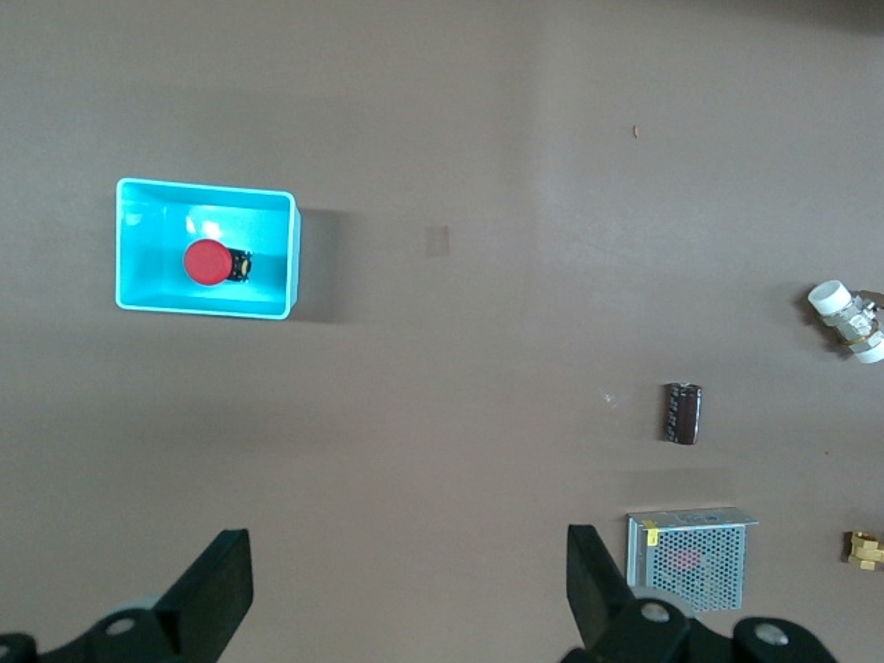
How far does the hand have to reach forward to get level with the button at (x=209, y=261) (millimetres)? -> 285 mm
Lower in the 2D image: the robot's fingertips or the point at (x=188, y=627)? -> the point at (x=188, y=627)
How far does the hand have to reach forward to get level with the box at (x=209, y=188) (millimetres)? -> 294 mm
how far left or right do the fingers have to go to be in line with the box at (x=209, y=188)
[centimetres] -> left by 18.8 cm
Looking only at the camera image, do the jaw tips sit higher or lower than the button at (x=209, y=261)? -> lower
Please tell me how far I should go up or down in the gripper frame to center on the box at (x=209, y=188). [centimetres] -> up by 16.1 cm
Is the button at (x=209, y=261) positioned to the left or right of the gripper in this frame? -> left
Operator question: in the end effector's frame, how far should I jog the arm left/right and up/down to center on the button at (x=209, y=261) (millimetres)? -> left by 186 mm, up by 100 mm
